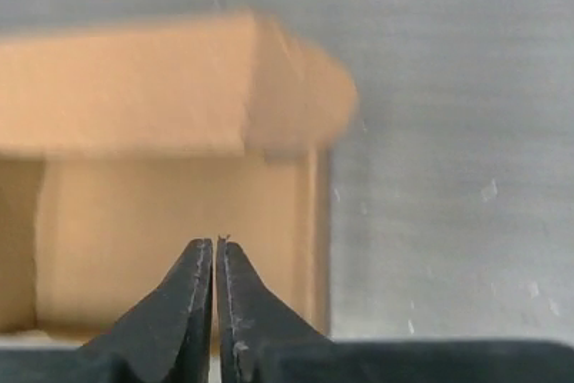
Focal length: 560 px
(1) Is the closest approach of the TCP's axis to the rough-edged brown paper box at (129, 142) within 5 centimetres?
Options: Yes | No
Solution: Yes
(2) How much farther forward along the gripper's axis is the rough-edged brown paper box at (129, 142) than the fingertips?
Options: 6.0 centimetres | 24.5 centimetres | 12.1 centimetres
Solution: 6.0 centimetres
